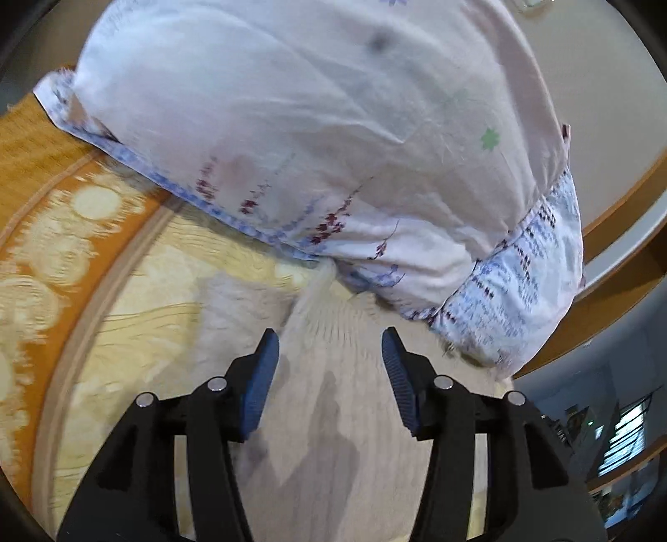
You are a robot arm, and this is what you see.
**distance from camera to the point at (365, 232)? Reply in plain English.**
Somewhere near 21.8 cm.

**Seen from the camera, which is farther off, the point at (362, 211) or the point at (401, 56)? Reply in plain English.**
It's the point at (362, 211).

**Can you tell if the point at (234, 405) is closer to the camera than the point at (356, 303)? Answer yes or no.**
yes

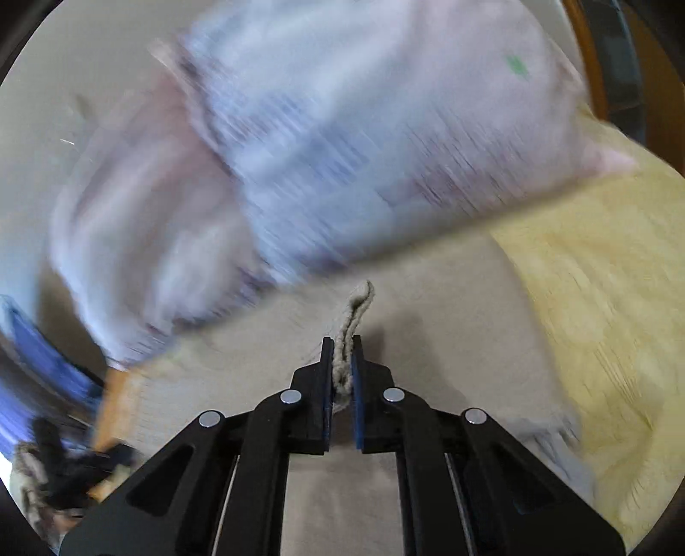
**distance from camera to the point at (433, 310)? Reply in plain English.**
Somewhere near 19.3 cm.

**Seen from the camera, which is farther off, the point at (415, 480) or the point at (528, 271)? Reply in plain English.**
It's the point at (528, 271).

**Can you tell if the point at (282, 449) is closer to the camera than the point at (559, 219)? Answer yes or no.**
yes

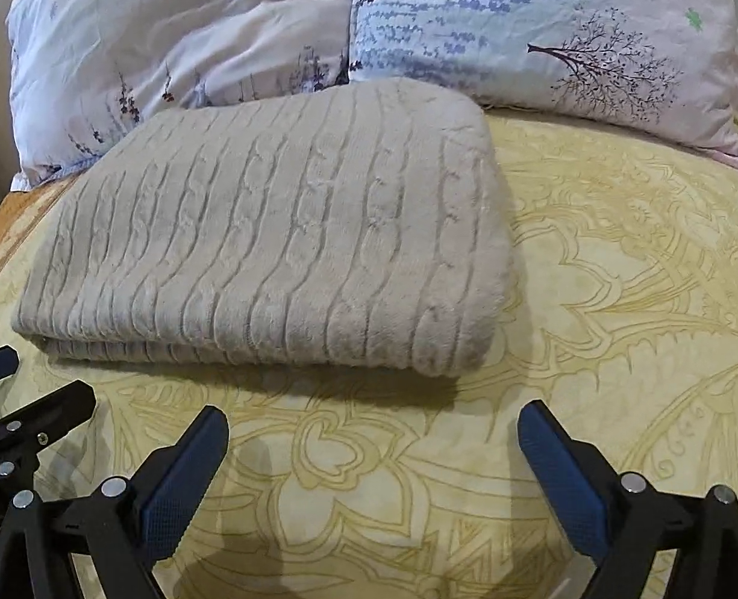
**distance from camera to the point at (362, 442)? Reply in plain English.**
Somewhere near 11.8 cm.

**Seen from the camera, which is farther off, the point at (471, 418) or the point at (516, 231)? Reply in plain English.**
It's the point at (516, 231).

**Can you tell if the point at (619, 430) is closer to the camera than the point at (303, 79)? Answer yes or no.**
yes

